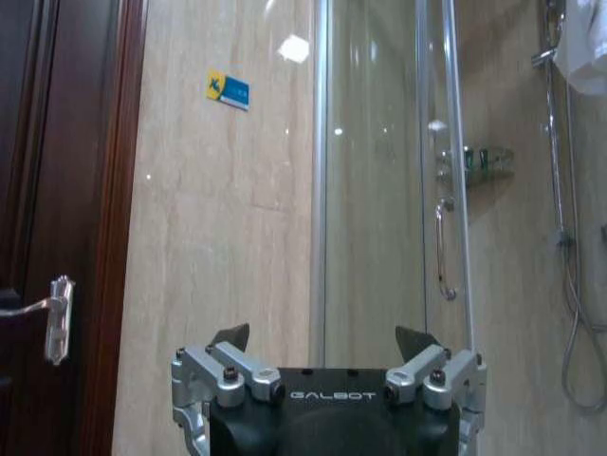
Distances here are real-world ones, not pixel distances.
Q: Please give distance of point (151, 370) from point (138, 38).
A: Around 60.6 cm, point to point.
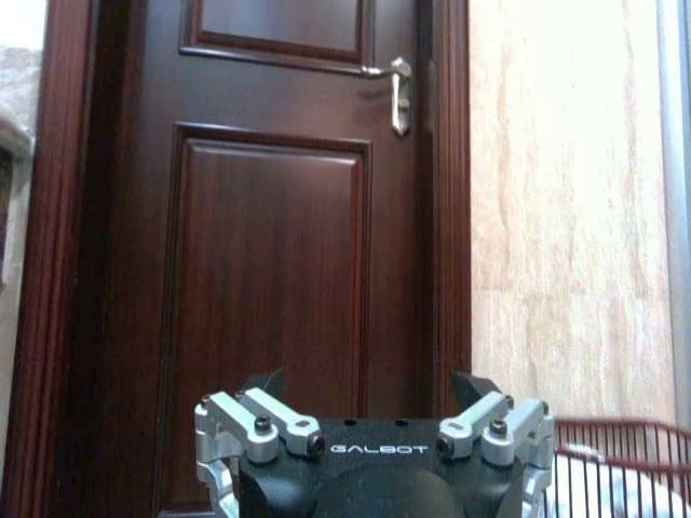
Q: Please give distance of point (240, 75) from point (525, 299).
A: Around 74.7 cm, point to point.
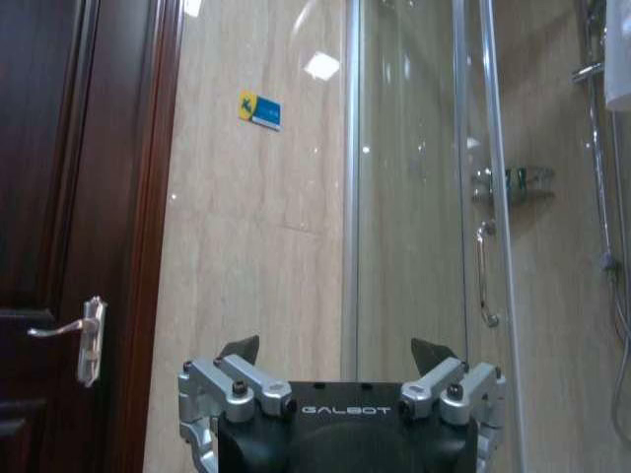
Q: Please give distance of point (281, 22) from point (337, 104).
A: Around 25.2 cm, point to point.
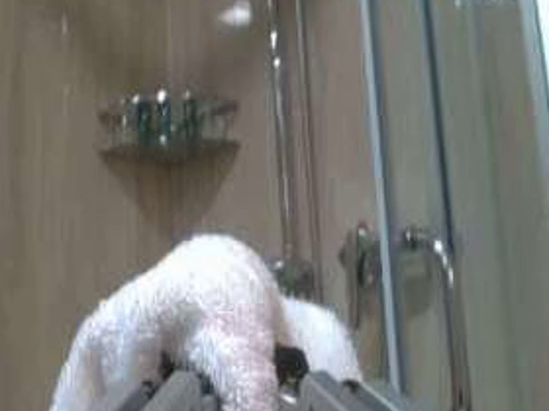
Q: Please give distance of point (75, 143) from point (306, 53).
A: Around 50.9 cm, point to point.
